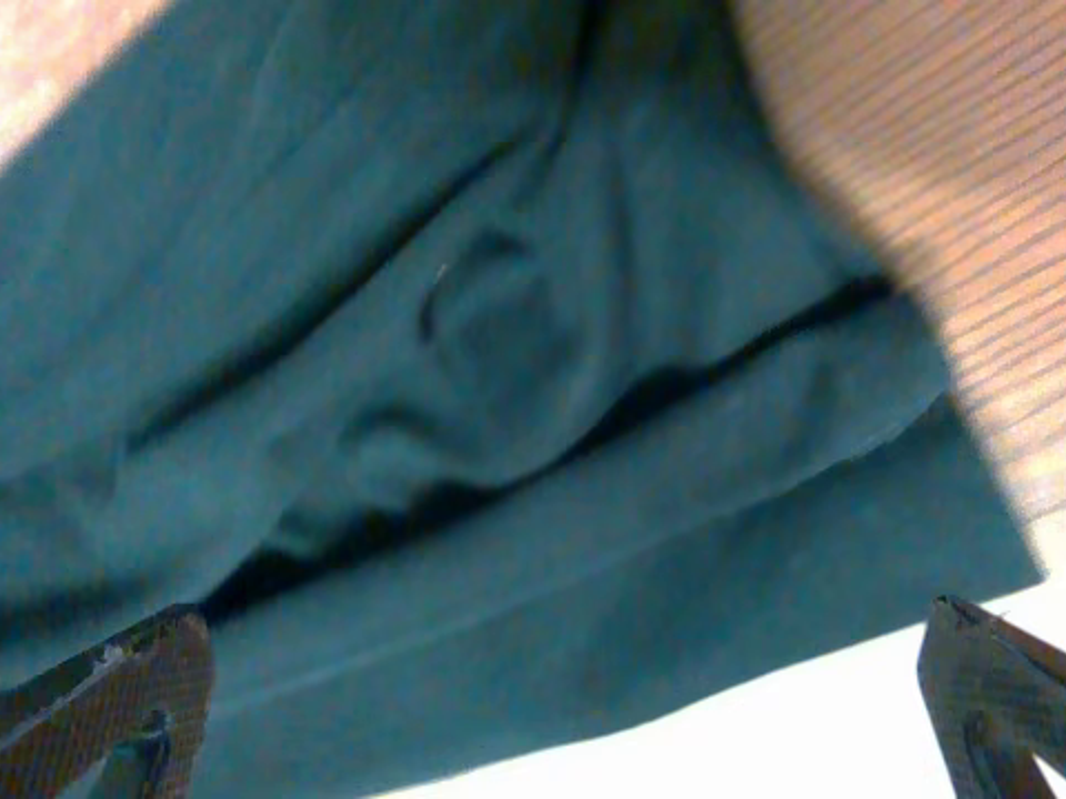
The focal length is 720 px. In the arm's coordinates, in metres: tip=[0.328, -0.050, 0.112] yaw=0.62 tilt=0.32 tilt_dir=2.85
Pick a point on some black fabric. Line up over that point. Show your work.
Black fabric: pixel (396, 351)
Where the gripper would land: (642, 444)
Offset right in the image ≈ -0.076 m
Offset up in the image ≈ 0.025 m
Image right, in the arm's axes = (cos(yaw), sin(yaw)) = (cos(0.62), sin(0.62)) = (0.814, 0.581)
Image up, in the arm's axes = (-sin(yaw), cos(yaw)) = (-0.581, 0.814)
Move = offset right × image right + offset up × image up = -0.076 × (0.814, 0.581) + 0.025 × (-0.581, 0.814) = (-0.076, -0.024) m
Goal = tip + move = (0.328, -0.050) + (-0.076, -0.024) = (0.252, -0.074) m
Distance to move = √((-0.076)² + (-0.024)²) = 0.080 m
Lined up already (within 0.02 m)? 0.080 ≥ 0.02, so no
